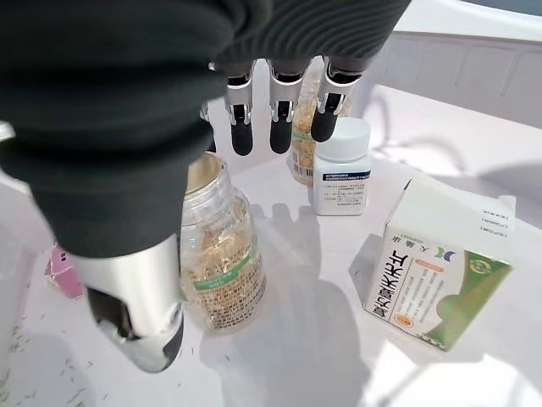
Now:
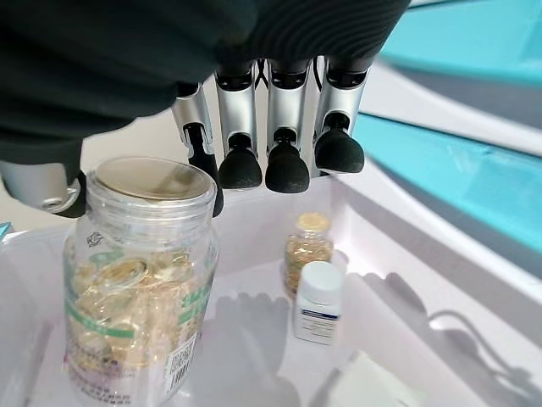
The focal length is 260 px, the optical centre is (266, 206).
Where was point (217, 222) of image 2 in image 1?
hidden
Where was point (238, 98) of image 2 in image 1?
moved
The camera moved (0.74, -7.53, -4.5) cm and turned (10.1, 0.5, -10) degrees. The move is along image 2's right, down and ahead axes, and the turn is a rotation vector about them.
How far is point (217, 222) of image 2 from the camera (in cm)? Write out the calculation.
In image 1: hidden, so can't triangulate
Depth by eye ≈ 28.9 cm
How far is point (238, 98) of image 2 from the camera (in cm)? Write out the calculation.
In image 1: it moved, so can't triangulate
Depth by eye ≈ 9.2 cm
